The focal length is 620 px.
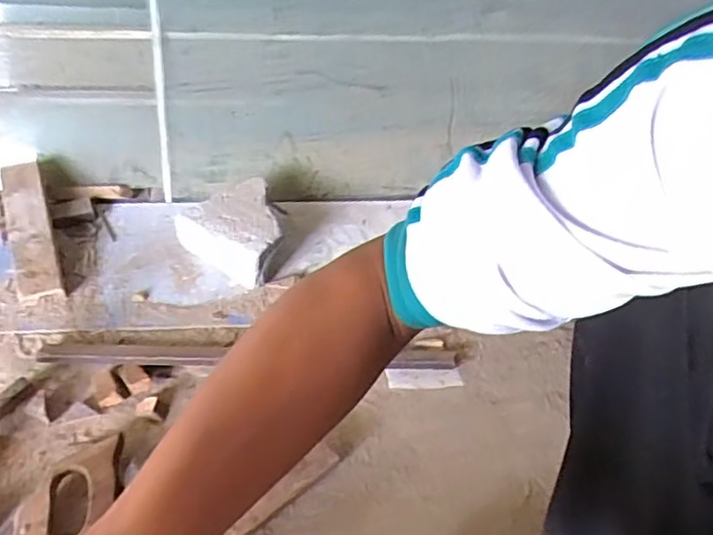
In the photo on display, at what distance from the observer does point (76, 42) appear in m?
0.861

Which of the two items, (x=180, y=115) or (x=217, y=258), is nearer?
(x=217, y=258)

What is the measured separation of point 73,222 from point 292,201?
1.009 feet

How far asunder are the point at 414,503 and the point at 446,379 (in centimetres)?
15.5

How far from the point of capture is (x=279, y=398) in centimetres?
30.6

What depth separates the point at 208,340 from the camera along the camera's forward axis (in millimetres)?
758

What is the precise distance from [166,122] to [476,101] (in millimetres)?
477

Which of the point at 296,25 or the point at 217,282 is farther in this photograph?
the point at 296,25

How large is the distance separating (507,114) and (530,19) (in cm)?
14.4

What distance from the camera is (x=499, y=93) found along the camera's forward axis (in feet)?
3.236

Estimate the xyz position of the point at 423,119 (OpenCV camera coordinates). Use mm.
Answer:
(106, -234, 978)

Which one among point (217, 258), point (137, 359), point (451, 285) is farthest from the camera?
point (217, 258)

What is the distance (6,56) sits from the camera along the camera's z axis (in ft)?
2.753

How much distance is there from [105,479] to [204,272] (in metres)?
0.295

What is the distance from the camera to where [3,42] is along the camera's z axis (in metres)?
0.828

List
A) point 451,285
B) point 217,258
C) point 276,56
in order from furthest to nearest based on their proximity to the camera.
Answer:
point 276,56 > point 217,258 > point 451,285

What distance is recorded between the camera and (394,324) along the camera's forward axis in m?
0.378

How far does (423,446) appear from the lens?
0.698 m

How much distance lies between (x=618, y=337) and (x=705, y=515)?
4.59 inches

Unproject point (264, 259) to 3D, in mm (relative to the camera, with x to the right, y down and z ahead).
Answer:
(-116, -10, 772)

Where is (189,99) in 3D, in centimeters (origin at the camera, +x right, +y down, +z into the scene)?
(-24.2, -24.2, 88.6)

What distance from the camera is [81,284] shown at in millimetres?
778
